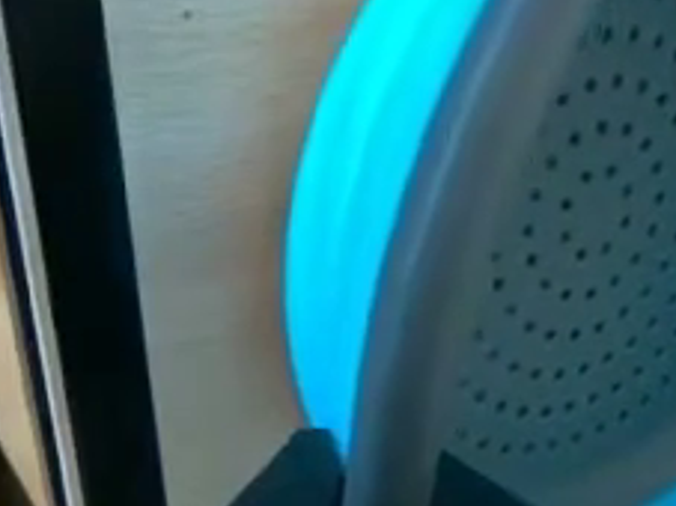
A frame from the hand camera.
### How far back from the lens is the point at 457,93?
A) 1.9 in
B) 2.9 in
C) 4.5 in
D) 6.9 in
B) 2.9 in

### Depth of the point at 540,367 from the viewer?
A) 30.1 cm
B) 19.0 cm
B) 19.0 cm

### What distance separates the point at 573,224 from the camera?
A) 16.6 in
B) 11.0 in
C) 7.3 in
C) 7.3 in

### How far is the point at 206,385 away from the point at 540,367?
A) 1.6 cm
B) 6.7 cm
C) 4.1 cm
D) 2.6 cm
B) 6.7 cm

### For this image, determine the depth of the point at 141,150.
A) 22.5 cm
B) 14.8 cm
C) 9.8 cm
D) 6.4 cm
B) 14.8 cm

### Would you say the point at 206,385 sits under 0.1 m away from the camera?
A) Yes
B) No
B) No

